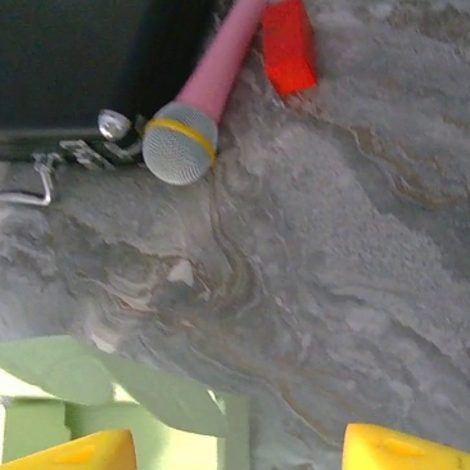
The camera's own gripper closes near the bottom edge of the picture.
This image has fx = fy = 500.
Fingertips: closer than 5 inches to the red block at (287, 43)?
No
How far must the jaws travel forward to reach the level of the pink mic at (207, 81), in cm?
About 31.3 centimetres
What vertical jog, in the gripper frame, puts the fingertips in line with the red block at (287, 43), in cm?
6.1 centimetres up
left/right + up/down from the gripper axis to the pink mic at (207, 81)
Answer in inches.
0.8 inches to the left, 1.4 inches up
